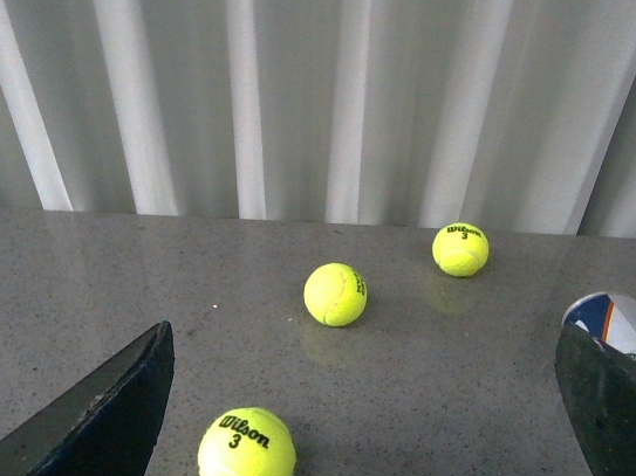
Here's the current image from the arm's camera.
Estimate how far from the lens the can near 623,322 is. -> 14.6 inches
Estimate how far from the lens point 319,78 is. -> 24.0 inches
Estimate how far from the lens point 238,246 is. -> 25.3 inches
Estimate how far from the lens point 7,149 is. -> 26.7 inches
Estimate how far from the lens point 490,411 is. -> 16.5 inches
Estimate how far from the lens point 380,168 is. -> 26.2 inches
